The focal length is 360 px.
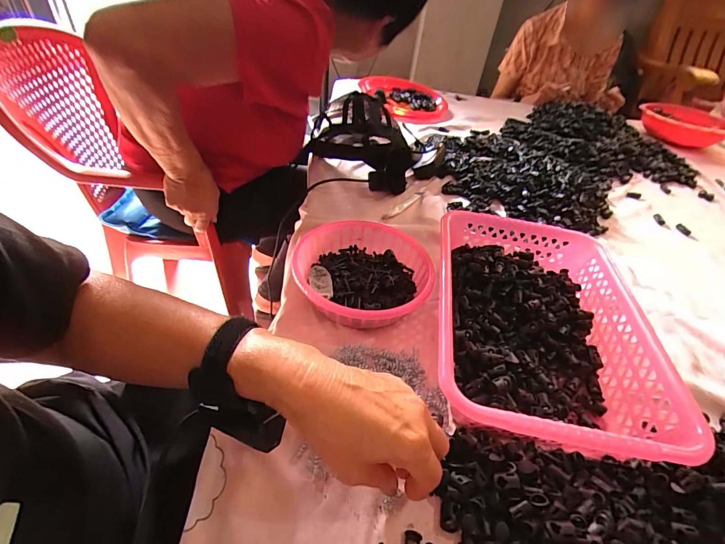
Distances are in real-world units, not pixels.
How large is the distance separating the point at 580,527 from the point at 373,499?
15.7 centimetres

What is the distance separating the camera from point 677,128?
102.2 cm

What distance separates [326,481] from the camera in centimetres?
30.1

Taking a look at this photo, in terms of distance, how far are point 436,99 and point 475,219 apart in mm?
680

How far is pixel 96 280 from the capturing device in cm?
28.3

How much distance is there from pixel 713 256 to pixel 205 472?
82.8cm

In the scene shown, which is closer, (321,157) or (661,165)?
(321,157)

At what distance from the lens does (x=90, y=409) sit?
0.36m

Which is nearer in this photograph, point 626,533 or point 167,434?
point 626,533

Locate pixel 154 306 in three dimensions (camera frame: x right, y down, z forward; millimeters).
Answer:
(-162, 26, 280)

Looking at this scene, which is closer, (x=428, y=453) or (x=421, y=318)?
(x=428, y=453)

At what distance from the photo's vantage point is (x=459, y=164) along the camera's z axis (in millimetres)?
760

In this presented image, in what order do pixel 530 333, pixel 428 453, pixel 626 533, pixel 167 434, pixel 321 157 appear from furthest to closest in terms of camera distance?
pixel 321 157 > pixel 530 333 > pixel 167 434 > pixel 626 533 > pixel 428 453

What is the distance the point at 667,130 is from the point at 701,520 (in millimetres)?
1130

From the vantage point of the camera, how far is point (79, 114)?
26.22 inches

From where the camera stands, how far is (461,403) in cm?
28.7

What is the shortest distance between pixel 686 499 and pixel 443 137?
75.4 cm

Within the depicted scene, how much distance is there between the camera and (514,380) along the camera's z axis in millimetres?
351

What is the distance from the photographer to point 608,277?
0.45m

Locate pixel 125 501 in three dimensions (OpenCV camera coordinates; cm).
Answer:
(-20.0, 19.4, 30.4)

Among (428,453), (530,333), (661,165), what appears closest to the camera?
(428,453)

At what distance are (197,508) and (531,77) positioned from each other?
1546 millimetres

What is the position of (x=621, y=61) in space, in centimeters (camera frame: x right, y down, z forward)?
(136.0, -110.3, 188.3)
